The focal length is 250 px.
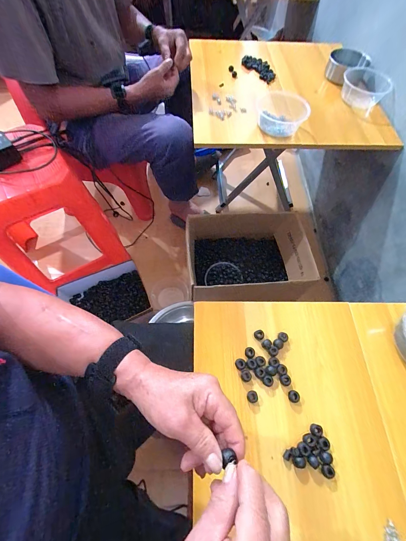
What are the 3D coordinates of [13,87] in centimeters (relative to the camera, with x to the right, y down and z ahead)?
(-53.9, -52.0, 70.5)

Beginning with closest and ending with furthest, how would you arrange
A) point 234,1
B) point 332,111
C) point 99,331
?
point 99,331 → point 332,111 → point 234,1

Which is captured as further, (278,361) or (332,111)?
(332,111)

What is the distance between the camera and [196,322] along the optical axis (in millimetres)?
455

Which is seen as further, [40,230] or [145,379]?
[40,230]

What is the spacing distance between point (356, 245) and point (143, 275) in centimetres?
88.1

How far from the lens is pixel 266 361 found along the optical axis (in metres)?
0.419

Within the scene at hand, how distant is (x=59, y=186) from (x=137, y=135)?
0.286 meters

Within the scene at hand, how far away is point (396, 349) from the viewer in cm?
43.5

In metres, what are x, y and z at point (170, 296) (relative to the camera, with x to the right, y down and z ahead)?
(-0.139, 0.110, 1.056)

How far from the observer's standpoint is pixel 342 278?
38.34 inches

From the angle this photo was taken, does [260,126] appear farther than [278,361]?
Yes

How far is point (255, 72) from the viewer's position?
88.8 cm

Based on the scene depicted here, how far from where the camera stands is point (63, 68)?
90.1cm

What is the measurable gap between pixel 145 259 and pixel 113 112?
594 mm

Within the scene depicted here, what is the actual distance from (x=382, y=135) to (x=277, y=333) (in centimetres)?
73.2

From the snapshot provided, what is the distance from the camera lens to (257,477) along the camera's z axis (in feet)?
0.684

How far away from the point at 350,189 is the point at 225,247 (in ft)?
1.794

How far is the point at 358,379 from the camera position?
414mm

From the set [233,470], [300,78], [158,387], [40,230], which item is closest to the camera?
[233,470]

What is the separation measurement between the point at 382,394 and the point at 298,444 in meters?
0.162

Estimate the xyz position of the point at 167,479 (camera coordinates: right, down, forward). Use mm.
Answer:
(-59, 346, 412)

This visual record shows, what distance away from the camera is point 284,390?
40.4 centimetres
